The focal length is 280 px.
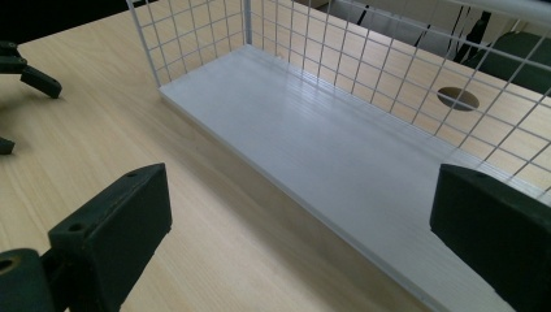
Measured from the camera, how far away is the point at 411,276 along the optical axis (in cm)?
20.0

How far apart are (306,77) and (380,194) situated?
0.598ft

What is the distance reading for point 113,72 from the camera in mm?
398

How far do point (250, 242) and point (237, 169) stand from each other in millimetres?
78

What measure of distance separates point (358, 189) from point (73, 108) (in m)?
0.35

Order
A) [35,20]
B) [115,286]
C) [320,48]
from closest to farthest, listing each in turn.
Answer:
[115,286] → [320,48] → [35,20]

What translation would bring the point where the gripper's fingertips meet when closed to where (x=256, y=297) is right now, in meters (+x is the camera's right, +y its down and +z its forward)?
(-0.022, 0.097, 0.094)

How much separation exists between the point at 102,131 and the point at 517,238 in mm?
362

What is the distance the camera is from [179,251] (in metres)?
0.23

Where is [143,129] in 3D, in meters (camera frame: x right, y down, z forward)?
(-0.150, -0.030, 0.321)

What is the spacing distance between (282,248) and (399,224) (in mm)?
97

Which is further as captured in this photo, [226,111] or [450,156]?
[226,111]

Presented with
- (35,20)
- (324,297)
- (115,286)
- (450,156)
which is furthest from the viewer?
(35,20)

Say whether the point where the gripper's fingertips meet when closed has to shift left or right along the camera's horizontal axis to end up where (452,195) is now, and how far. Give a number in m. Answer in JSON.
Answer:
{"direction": "right", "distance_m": 0.044}

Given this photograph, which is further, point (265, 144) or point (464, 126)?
point (464, 126)

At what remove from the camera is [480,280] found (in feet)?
0.66

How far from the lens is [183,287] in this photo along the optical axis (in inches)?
8.27

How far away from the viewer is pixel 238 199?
0.854 feet

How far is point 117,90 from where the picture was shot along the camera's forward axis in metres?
0.37

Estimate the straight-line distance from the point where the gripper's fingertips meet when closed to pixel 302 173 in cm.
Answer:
14.8

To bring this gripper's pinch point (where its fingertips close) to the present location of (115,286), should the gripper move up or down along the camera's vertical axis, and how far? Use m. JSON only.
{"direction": "down", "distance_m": 0.024}

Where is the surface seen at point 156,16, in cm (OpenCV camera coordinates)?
(-21.9, -25.8, 51.9)

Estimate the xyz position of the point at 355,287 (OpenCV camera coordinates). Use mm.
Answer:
(60, 99, 211)

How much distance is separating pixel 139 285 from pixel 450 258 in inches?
9.19

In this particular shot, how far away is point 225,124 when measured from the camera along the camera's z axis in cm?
30.1

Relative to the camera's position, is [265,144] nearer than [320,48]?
Yes

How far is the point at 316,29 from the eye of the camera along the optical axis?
489mm
